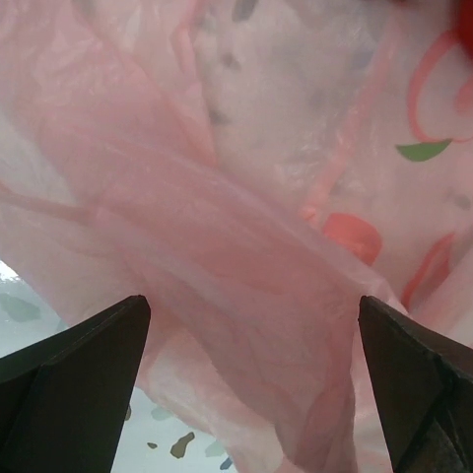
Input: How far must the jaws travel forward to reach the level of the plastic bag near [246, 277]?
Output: 3.3 centimetres
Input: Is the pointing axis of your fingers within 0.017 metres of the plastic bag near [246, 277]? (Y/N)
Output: N
